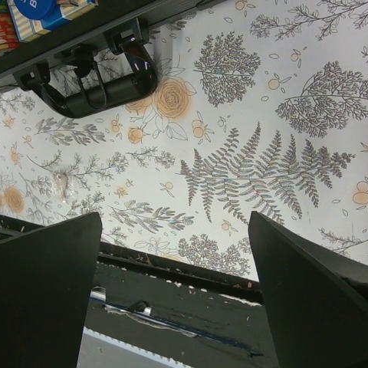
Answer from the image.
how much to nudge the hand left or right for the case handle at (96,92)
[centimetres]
7.9 cm left
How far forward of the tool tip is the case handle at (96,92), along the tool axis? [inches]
7.3 in
